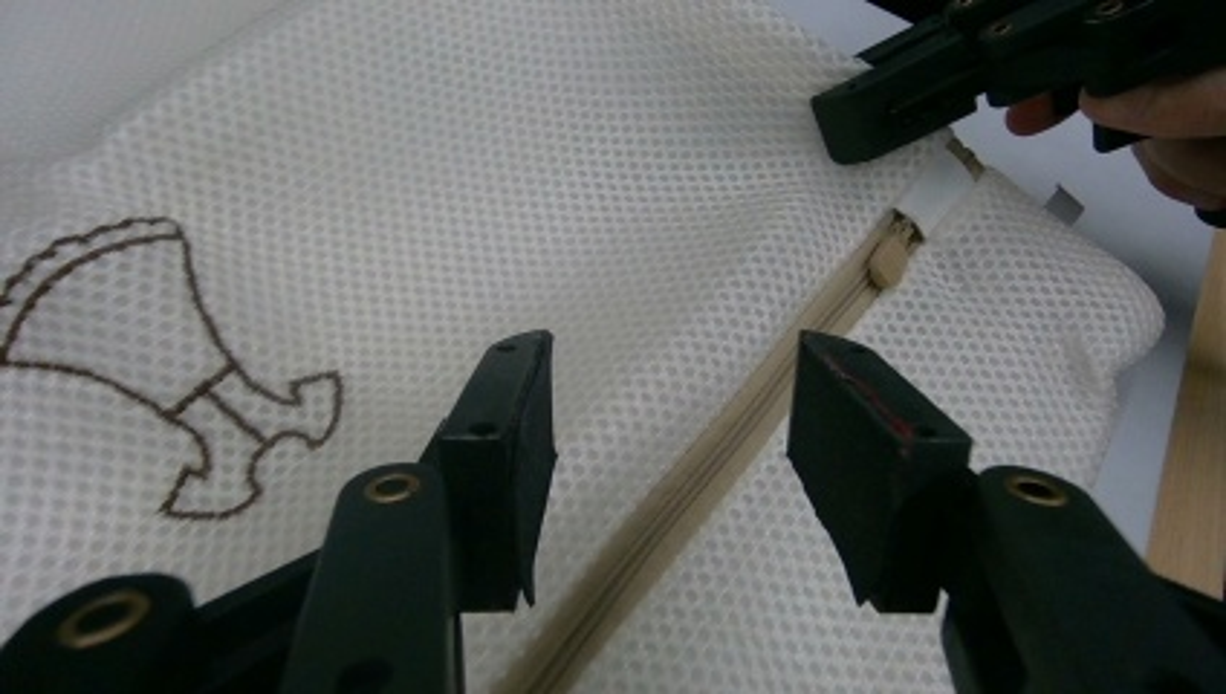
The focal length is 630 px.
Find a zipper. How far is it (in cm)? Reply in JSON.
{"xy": [657, 530], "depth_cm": 15.1}
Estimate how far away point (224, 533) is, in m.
0.136
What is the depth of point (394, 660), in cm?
4.9
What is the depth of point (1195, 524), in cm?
19.5
